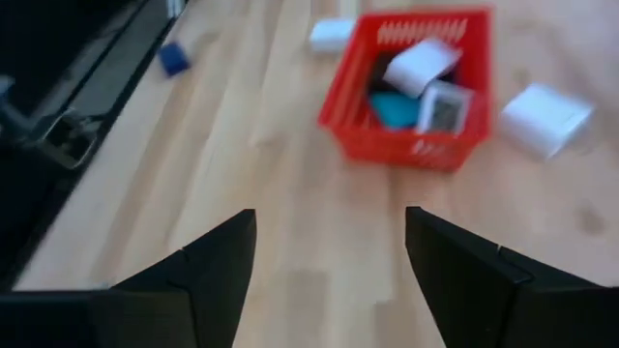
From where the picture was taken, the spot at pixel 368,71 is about 30.9 centimetres away.
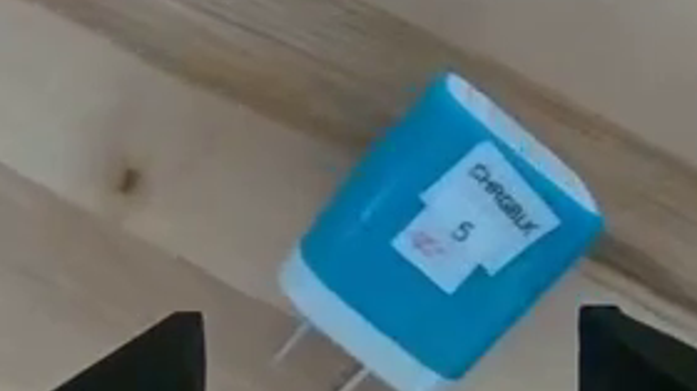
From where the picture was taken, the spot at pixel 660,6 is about 13.0 centimetres away.
